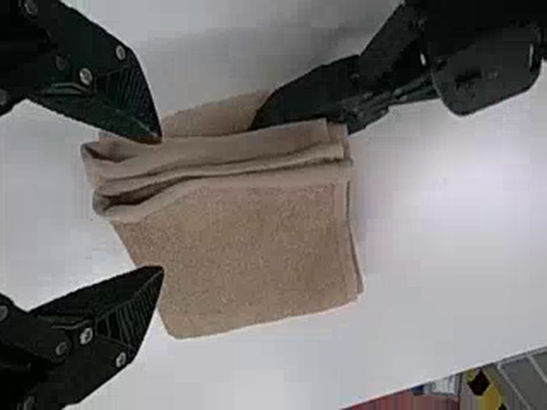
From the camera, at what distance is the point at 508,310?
1.476ft

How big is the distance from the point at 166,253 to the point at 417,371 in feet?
1.313

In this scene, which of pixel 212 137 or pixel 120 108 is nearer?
pixel 120 108

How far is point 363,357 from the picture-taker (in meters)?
0.463

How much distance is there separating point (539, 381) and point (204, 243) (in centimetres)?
229.1

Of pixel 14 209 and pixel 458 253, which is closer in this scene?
pixel 14 209

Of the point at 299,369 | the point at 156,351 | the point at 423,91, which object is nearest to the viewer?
the point at 423,91

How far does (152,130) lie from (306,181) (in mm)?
107

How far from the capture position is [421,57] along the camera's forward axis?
201 millimetres

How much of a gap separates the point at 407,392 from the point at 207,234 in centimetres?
228.1

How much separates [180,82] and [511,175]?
1.002 ft

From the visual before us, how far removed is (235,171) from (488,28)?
0.156 m

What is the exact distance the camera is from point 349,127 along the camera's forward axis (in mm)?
246

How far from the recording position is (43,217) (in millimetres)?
304

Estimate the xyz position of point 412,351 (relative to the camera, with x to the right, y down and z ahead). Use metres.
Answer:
(0.180, 0.189, 0.469)

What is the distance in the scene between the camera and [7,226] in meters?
0.304

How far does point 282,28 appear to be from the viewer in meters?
0.247

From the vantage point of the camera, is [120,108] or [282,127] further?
[282,127]

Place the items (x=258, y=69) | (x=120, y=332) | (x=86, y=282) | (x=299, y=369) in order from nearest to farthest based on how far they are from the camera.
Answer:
(x=120, y=332), (x=258, y=69), (x=86, y=282), (x=299, y=369)

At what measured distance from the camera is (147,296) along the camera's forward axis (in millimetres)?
175

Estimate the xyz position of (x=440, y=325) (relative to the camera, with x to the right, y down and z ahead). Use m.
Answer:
(0.207, 0.150, 0.448)

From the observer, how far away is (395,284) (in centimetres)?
39.7

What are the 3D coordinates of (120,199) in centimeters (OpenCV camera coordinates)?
(-9.9, -0.4, 24.8)
